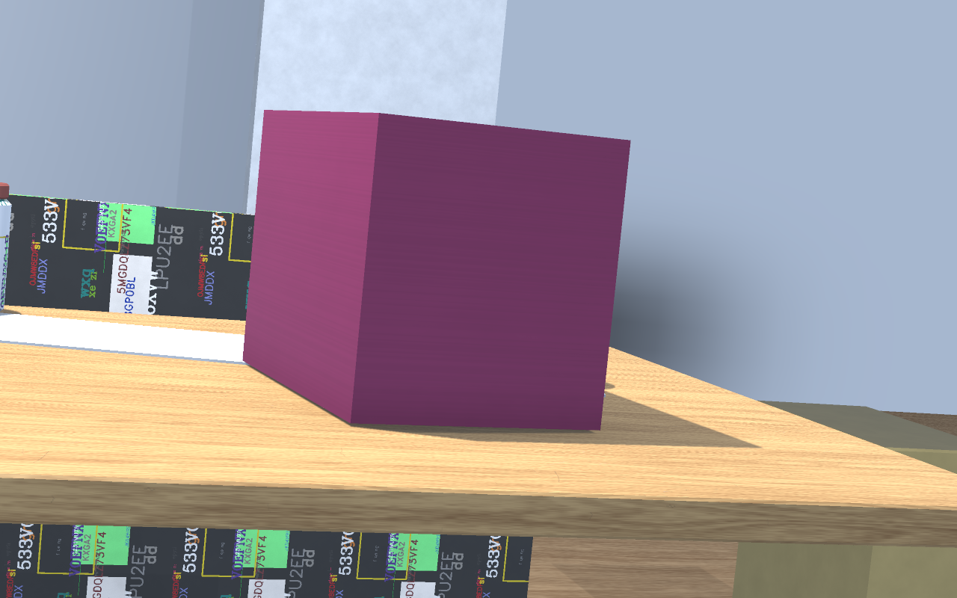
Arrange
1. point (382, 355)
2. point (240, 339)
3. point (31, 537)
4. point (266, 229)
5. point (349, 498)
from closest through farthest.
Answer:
1. point (349, 498)
2. point (382, 355)
3. point (266, 229)
4. point (240, 339)
5. point (31, 537)

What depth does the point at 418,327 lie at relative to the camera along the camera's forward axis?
45.67 inches

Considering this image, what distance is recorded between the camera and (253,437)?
1.068 meters

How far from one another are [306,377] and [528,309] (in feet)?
0.614

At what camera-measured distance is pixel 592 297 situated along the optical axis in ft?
3.976

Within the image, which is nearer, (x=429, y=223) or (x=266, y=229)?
(x=429, y=223)

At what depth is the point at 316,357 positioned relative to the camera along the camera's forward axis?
1228 millimetres

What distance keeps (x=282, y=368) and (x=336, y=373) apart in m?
0.137

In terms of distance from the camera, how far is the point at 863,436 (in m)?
2.578

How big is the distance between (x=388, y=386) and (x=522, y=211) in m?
0.161

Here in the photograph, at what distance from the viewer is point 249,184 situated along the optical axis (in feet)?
15.406

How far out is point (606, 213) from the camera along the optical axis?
3.965ft

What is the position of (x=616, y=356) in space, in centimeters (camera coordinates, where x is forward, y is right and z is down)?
(176.4, 15.0, 6.3)

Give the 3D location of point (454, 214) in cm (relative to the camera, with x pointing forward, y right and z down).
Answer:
(116.1, -1.7, -6.0)

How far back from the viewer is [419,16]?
479.0 cm

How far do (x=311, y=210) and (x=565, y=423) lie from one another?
258 mm

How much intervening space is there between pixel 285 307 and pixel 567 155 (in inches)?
10.90

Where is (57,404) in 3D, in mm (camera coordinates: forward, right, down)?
(1123, -292, 73)

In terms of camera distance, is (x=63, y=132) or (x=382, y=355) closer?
(x=382, y=355)

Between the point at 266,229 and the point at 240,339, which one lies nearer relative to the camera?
the point at 266,229

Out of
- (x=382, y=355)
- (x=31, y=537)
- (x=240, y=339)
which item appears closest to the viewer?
(x=382, y=355)

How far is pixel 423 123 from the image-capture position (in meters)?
1.144

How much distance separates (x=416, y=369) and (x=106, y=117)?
12.817 feet
